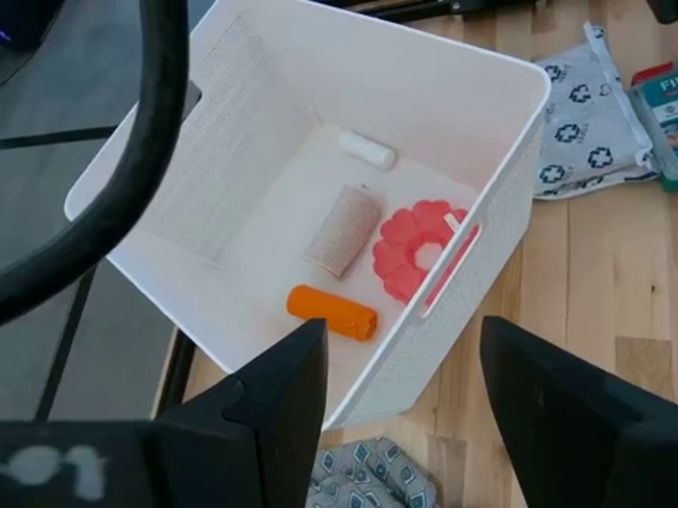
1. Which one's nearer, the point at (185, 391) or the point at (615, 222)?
The point at (615, 222)
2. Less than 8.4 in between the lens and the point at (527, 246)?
No
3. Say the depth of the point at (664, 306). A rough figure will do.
16 in
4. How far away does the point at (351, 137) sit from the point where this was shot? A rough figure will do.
24 in
